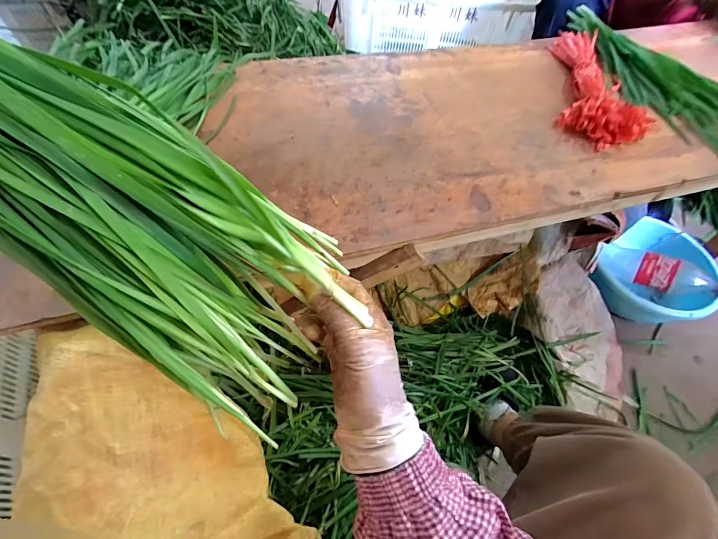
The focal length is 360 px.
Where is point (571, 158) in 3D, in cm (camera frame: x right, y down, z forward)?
(31.5, -16.5, 53.0)

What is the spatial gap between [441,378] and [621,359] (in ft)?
1.44

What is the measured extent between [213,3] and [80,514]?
1018mm

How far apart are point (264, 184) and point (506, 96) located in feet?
1.46

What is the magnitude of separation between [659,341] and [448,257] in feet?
1.78

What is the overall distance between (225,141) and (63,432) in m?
0.39

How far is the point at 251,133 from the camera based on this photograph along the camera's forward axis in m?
0.53

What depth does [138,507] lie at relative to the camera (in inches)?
11.62

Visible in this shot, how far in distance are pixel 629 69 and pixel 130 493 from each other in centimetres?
94.7

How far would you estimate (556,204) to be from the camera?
48.0 cm

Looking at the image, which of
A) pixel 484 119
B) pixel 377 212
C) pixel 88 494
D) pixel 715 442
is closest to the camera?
pixel 88 494

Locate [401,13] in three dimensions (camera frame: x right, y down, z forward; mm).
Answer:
(130, -787, 1101)

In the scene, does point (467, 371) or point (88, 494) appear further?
point (467, 371)

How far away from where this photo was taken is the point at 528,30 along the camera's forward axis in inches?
41.85

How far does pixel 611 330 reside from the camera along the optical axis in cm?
82.8

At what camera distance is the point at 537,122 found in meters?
0.57

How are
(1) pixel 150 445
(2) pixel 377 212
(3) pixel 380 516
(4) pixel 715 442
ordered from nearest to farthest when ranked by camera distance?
(3) pixel 380 516, (1) pixel 150 445, (2) pixel 377 212, (4) pixel 715 442

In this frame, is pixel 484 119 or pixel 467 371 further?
pixel 467 371

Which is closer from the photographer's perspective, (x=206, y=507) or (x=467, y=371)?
(x=206, y=507)

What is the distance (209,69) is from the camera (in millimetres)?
599

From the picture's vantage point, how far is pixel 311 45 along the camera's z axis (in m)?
1.03

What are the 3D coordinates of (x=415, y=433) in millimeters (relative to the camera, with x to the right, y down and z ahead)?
(38, 111, 243)

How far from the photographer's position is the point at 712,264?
2.594ft
